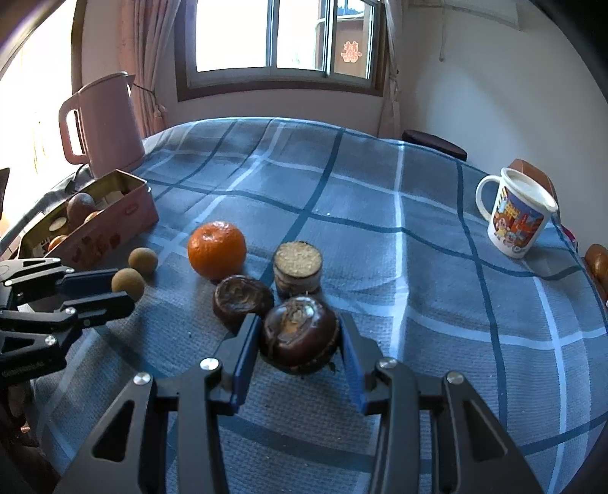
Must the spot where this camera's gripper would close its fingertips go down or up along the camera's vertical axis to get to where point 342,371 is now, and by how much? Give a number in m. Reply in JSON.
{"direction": "down", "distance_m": 0.030}

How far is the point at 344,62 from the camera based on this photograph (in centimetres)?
142.4

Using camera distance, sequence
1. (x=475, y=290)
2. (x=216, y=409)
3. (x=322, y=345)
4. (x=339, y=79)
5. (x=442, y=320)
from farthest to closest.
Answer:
(x=339, y=79) → (x=475, y=290) → (x=442, y=320) → (x=322, y=345) → (x=216, y=409)

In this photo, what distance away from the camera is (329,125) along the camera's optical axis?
347 millimetres

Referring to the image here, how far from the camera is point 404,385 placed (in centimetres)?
6.4

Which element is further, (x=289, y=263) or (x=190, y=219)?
(x=190, y=219)

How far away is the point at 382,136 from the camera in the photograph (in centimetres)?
203.7

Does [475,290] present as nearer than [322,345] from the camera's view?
No

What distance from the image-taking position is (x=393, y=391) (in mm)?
62

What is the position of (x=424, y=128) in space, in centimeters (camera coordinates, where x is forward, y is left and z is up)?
(186.7, -132.4, 137.2)

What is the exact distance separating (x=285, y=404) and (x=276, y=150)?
0.35 m

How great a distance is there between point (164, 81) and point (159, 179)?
0.94 meters

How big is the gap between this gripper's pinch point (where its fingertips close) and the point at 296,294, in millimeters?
30

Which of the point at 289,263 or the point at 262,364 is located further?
the point at 289,263

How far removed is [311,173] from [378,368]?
288 mm

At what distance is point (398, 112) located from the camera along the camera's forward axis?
184.9 centimetres

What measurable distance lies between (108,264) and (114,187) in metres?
0.18

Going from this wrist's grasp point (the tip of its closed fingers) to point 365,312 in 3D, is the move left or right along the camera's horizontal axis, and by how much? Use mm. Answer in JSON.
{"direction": "right", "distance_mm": 47}

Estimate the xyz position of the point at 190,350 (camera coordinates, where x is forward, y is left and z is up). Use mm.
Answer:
(131, 68, -58)

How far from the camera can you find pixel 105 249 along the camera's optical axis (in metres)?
0.18

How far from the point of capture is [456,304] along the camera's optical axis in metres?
0.16

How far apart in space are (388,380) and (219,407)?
0.192 ft

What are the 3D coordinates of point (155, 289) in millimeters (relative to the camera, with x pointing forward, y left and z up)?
(164, 115, -24)

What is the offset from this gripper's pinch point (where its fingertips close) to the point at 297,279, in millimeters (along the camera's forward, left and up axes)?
(19, 1, 24)

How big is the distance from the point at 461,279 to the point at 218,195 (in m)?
0.29

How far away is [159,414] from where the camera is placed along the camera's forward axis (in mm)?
58

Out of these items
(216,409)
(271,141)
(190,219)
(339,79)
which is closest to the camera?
(216,409)
